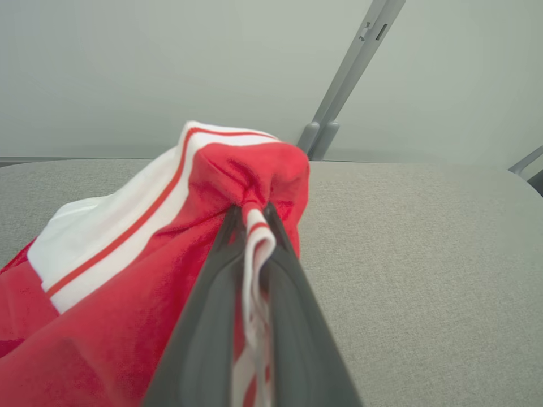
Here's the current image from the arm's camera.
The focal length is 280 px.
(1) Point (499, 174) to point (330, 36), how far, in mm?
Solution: Roughly 486 mm
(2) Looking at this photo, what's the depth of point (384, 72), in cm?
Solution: Roughly 67.9 cm
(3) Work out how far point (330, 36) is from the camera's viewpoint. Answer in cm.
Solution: Roughly 56.2 cm
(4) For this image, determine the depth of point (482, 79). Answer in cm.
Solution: Roughly 77.0 cm
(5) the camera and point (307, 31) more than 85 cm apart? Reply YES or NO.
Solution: NO
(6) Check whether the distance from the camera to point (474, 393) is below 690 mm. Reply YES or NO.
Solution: YES
